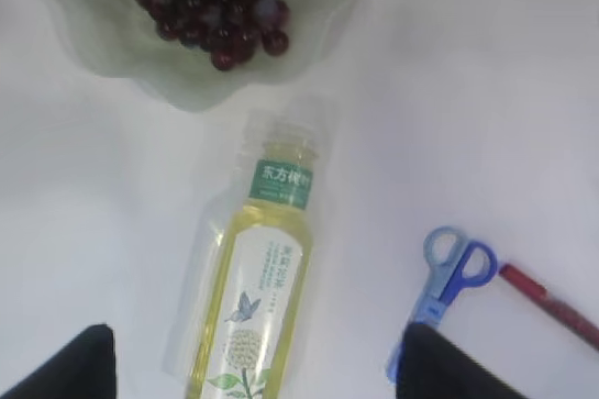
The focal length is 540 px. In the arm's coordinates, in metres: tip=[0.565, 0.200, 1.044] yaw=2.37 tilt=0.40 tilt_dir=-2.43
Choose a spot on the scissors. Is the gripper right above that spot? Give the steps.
Scissors: pixel (448, 279)
Going straight down, the gripper lands at: (239, 280)
Offset right in the image ~ 0.156 m
Offset up in the image ~ -0.001 m
Image right, in the arm's axes = (cos(yaw), sin(yaw)) = (cos(2.37), sin(2.37)) = (-0.717, 0.697)
Image up, in the arm's axes = (-sin(yaw), cos(yaw)) = (-0.697, -0.717)
Move = offset right * image right + offset up * image up = 0.156 * (-0.717, 0.697) + (-0.001) * (-0.697, -0.717) = (-0.111, 0.109) m
New position = tip + move = (0.565, 0.200) + (-0.111, 0.109) = (0.454, 0.309) m
Distance to move = sqrt((-0.111)**2 + 0.109**2) = 0.156 m
Lined up (within 0.02 m)? 0.156 >= 0.02, so no
